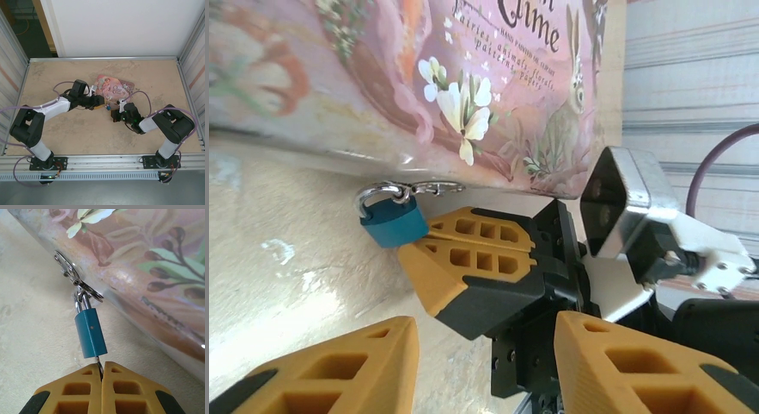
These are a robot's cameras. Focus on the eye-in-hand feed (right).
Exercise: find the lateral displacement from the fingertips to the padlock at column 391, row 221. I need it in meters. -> 0.038 m left.
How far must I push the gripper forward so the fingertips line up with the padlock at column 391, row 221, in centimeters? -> About 5.2 cm.
